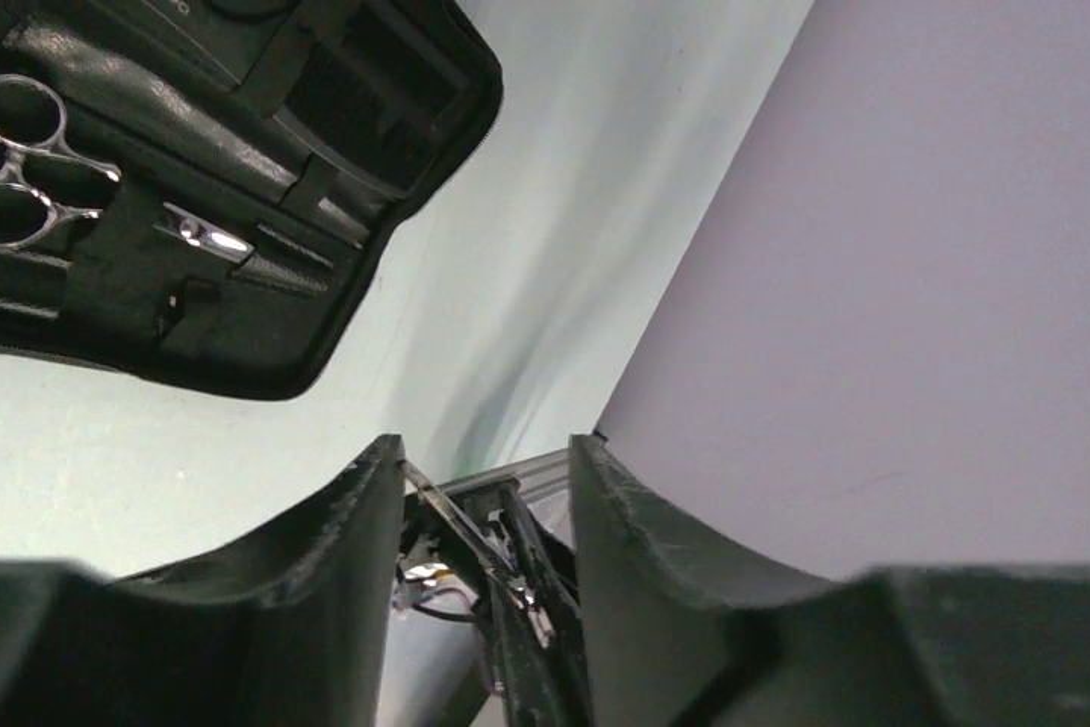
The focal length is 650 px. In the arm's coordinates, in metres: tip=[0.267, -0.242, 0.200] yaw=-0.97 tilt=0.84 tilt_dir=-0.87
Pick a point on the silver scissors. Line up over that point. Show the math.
Silver scissors: at (47, 147)
Going straight down, the gripper lands at: (127, 184)
Error right in the picture ≈ -0.018 m
Error up in the picture ≈ 0.021 m
Picture right, in the arm's axes = (cos(yaw), sin(yaw)) = (cos(-0.97), sin(-0.97)) = (0.565, -0.825)
Picture up, in the arm's axes = (-sin(yaw), cos(yaw)) = (0.825, 0.565)
Move = error right * picture right + error up * picture up = -0.018 * (0.565, -0.825) + 0.021 * (0.825, 0.565) = (0.007, 0.027) m
Goal = tip + move = (0.267, -0.242) + (0.007, 0.027) = (0.274, -0.215) m
Length of the move = sqrt(0.007^2 + 0.027^2) = 0.028 m
Lined up before the move (within 0.02 m)? 0.028 >= 0.02, so no
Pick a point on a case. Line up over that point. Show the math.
Case: at (274, 120)
Going straight down, the gripper lands at: (127, 184)
Error right in the picture ≈ 0.063 m
Error up in the picture ≈ 0.002 m
Picture right, in the arm's axes = (cos(yaw), sin(yaw)) = (cos(-0.97), sin(-0.97)) = (0.565, -0.825)
Picture up, in the arm's axes = (-sin(yaw), cos(yaw)) = (0.825, 0.565)
Move = error right * picture right + error up * picture up = 0.063 * (0.565, -0.825) + 0.002 * (0.825, 0.565) = (0.037, -0.051) m
Goal = tip + move = (0.267, -0.242) + (0.037, -0.051) = (0.304, -0.293) m
Length of the move = sqrt(0.037^2 + (-0.051)^2) = 0.063 m
Lined up before the move (within 0.02 m)? 0.063 >= 0.02, so no
